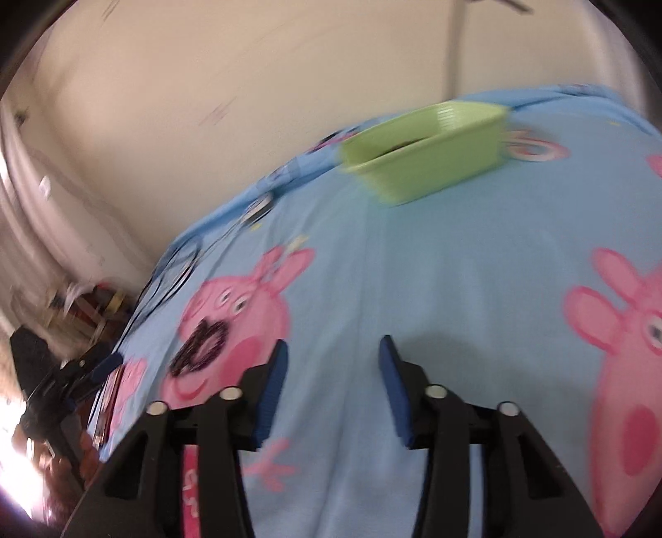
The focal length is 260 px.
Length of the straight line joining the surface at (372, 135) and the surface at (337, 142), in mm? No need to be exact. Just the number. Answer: 81
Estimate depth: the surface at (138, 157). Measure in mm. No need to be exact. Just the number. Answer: 446
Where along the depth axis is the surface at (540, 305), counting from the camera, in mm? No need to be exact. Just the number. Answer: 98
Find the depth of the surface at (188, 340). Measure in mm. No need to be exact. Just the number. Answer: 258
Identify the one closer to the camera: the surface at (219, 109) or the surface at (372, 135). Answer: surface at (372, 135)
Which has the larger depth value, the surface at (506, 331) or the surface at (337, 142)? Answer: surface at (337, 142)
